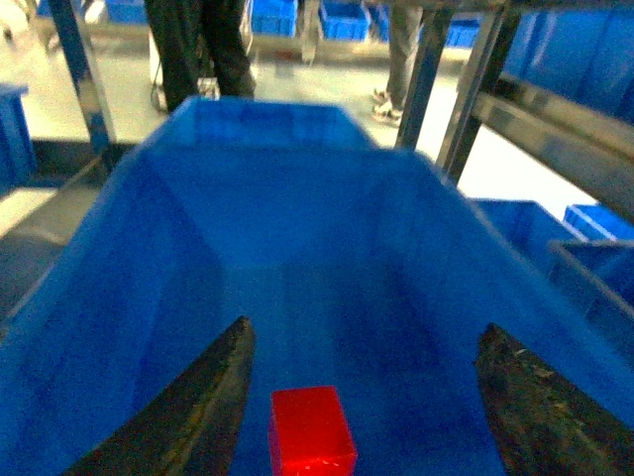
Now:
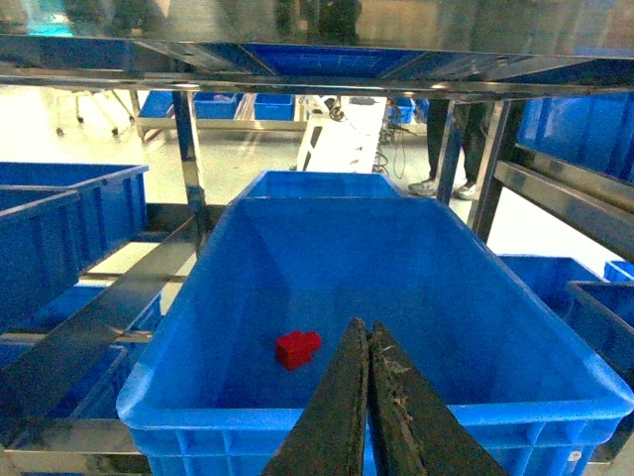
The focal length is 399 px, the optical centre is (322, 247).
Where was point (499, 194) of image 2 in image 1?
[476, 133]
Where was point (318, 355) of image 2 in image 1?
[262, 373]
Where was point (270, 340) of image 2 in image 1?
[196, 352]
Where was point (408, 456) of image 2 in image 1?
on the gripper
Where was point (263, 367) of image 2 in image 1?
hidden
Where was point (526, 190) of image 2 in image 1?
[511, 133]
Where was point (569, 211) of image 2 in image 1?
[564, 163]
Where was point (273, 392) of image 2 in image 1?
hidden
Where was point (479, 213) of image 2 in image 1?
[452, 156]
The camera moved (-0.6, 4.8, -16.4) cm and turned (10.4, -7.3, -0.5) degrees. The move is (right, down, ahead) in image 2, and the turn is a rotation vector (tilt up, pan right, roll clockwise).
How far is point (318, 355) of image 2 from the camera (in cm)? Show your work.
In image 1: (262, 373)
Lens distortion: small
With the camera's turn undone = (262, 373) rotated by (-10.4, 7.3, 0.5) degrees = (309, 456)
Disparity in y = 456 - 355 = 101 px
Pixels from centre = 456 - 247 = 209 px
Depth = (focal length * move down - pixels from centre * move ahead) / disparity = (399 * 4.8 - 209 * (-16.4)) / 101 = (1915.2 - (-3427.6)) / 101 = 5342.8 / 101 = 52.9 cm
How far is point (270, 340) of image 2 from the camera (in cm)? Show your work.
In image 1: (196, 352)
Lens distortion: small
With the camera's turn undone = (196, 352) rotated by (-10.4, 7.3, 0.5) degrees = (243, 428)
Disparity in y = 428 - 340 = 88 px
Pixels from centre = 428 - 247 = 181 px
Depth = (focal length * move down - pixels from centre * move ahead) / disparity = (399 * 4.8 - 181 * (-16.4)) / 88 = (1915.2 - (-2968.4)) / 88 = 4883.6 / 88 = 55.5 cm
